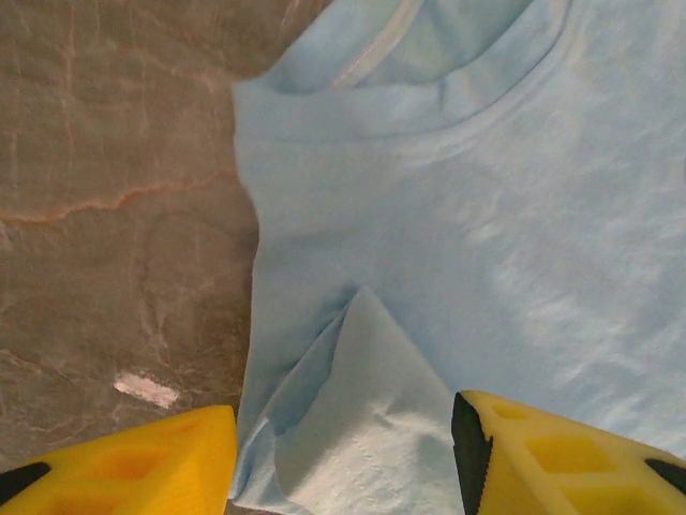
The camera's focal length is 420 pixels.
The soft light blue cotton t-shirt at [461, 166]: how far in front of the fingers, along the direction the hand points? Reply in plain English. The approach depth from the fingertips to the soft light blue cotton t-shirt at [461, 166] is about 7.8 cm.
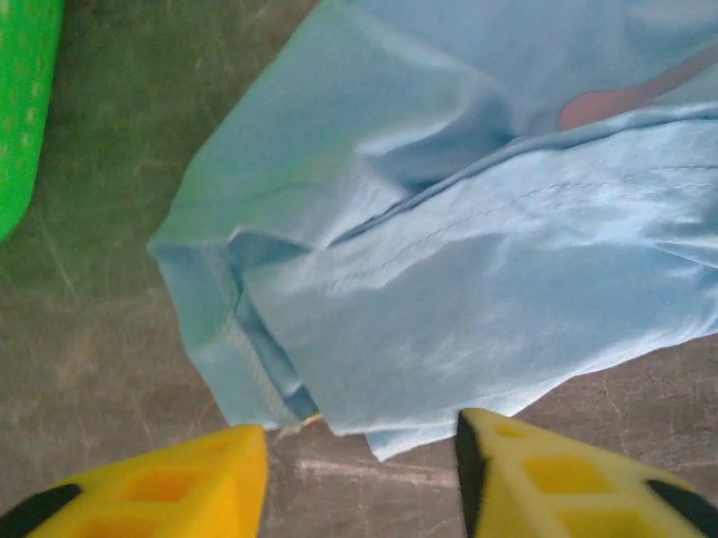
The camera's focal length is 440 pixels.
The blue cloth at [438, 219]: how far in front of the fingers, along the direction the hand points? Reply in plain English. The approach depth from the fingertips to the blue cloth at [438, 219] is about 5.4 cm.
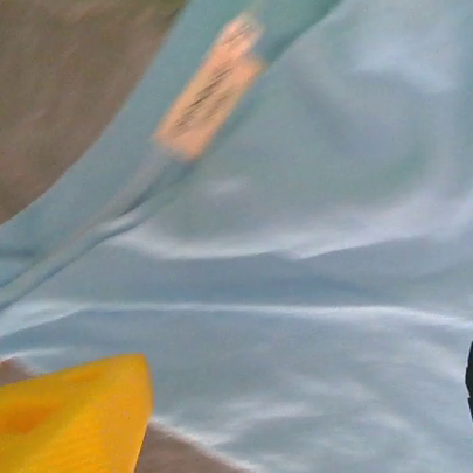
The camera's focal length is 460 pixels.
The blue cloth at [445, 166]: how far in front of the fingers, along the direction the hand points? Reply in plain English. The approach depth from the fingertips to the blue cloth at [445, 166] is about 9.5 cm.
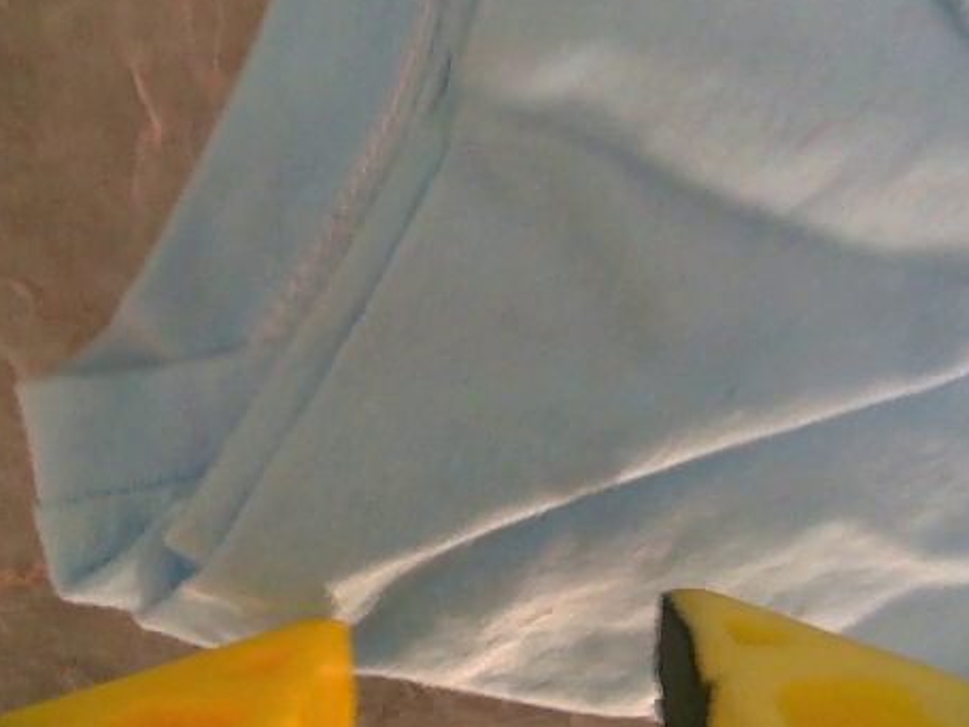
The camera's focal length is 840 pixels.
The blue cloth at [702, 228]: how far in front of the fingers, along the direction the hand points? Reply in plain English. The approach depth from the fingertips to the blue cloth at [702, 228] is about 3.2 cm.
